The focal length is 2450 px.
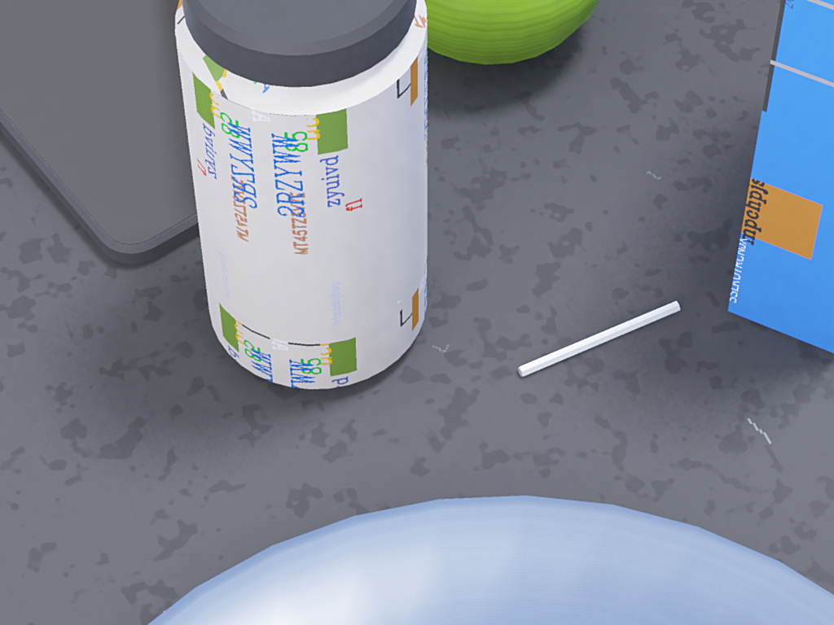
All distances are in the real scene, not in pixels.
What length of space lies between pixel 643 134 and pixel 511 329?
0.08 m

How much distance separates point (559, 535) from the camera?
620 millimetres

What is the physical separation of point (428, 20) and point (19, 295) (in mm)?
140

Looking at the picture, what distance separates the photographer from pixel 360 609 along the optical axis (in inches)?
24.08

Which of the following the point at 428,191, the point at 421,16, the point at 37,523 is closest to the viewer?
the point at 421,16

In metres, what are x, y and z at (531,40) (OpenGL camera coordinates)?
(0.033, 0.078, -0.704)

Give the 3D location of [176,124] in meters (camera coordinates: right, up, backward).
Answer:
(-0.070, 0.055, -0.711)

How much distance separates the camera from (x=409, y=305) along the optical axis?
0.65m

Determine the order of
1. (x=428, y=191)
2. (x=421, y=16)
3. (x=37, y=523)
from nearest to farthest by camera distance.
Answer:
(x=421, y=16) < (x=37, y=523) < (x=428, y=191)

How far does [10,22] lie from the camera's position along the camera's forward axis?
735 mm

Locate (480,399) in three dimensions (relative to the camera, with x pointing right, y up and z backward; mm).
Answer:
(17, -24, -665)

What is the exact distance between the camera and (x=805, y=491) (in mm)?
648

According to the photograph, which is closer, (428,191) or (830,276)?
(830,276)

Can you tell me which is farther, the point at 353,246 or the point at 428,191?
the point at 428,191

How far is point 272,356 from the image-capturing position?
2.135 ft

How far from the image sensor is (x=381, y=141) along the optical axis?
586mm

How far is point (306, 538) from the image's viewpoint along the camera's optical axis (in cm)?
61.7

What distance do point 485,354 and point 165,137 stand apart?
116 mm

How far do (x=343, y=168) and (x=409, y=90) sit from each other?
24mm

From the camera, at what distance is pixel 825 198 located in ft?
2.05

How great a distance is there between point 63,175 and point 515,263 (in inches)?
5.17

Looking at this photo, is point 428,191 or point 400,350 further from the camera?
point 428,191

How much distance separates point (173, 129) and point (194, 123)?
117mm
